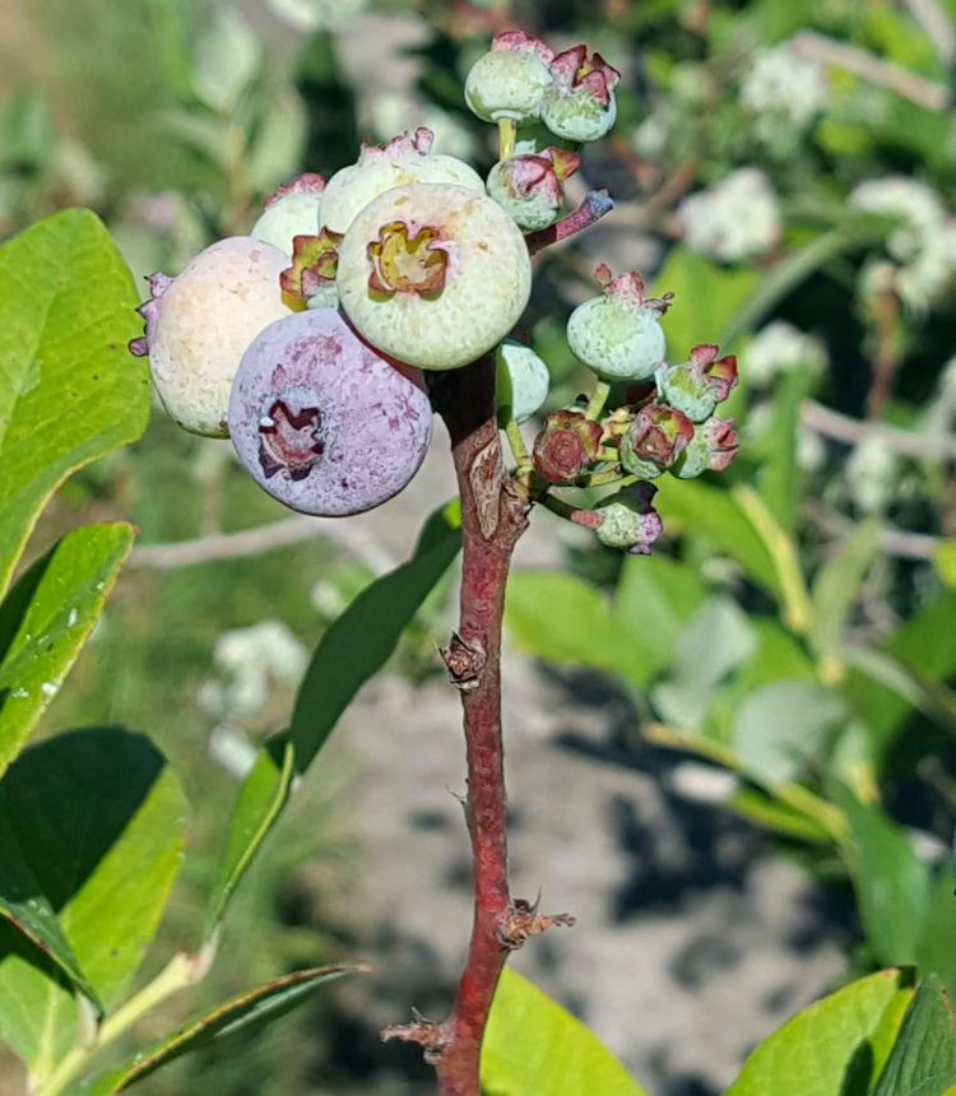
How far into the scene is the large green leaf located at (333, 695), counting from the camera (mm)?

I'd say 202 millimetres.

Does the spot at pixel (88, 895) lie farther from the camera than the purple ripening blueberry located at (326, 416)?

yes

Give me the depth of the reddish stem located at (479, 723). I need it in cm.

Around 16.6 centimetres.

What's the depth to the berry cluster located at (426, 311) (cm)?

It's roughly 15.5 centimetres from the lens.

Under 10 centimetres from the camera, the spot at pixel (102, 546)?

no

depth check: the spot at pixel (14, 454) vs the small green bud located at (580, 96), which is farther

The spot at pixel (14, 454) is further away.

